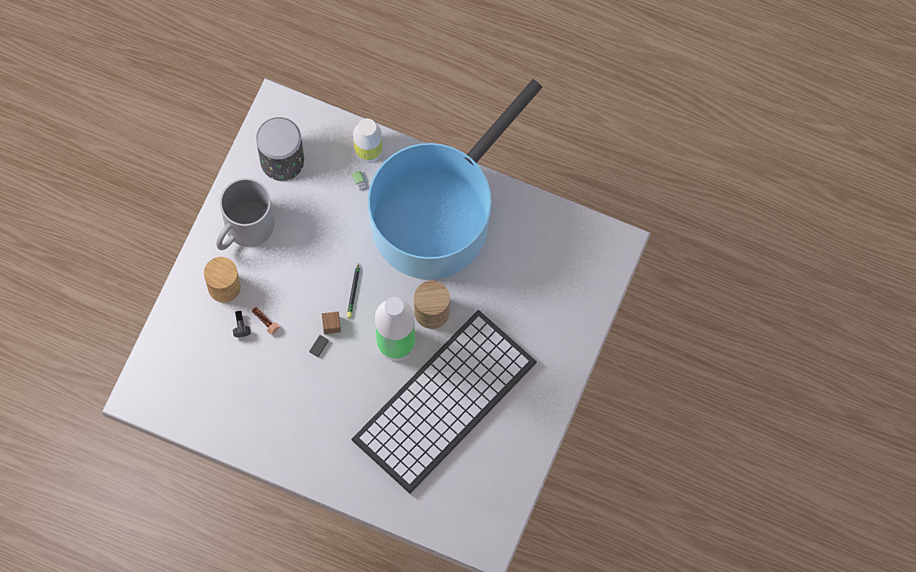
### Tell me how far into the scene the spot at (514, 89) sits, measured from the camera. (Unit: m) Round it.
5.1 metres

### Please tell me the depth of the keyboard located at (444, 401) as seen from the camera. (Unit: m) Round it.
4.0 metres

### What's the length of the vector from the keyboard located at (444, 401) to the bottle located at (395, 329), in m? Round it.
0.2 metres

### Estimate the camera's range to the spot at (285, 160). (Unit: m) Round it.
4.1 metres

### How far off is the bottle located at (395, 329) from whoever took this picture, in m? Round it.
3.9 metres

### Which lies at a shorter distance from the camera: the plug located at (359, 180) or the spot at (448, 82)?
the plug located at (359, 180)

